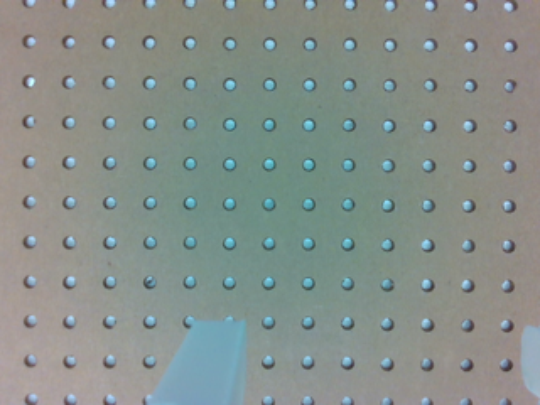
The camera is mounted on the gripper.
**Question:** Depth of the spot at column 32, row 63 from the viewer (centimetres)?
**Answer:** 32.7

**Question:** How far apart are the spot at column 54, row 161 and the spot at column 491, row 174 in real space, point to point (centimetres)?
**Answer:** 27.5

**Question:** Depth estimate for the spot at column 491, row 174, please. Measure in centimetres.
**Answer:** 32.8

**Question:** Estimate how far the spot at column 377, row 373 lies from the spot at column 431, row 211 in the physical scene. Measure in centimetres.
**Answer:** 10.9

